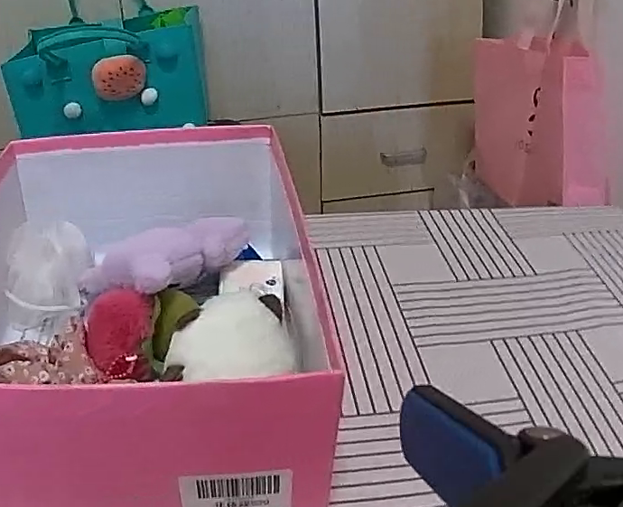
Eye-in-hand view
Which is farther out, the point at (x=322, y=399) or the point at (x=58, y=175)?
point at (x=58, y=175)
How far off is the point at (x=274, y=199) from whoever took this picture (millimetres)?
481
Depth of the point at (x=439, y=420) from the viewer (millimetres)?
125
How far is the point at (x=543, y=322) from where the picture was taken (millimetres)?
474
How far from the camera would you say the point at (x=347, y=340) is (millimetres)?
453
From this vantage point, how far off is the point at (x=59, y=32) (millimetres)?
983
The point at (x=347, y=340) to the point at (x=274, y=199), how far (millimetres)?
113
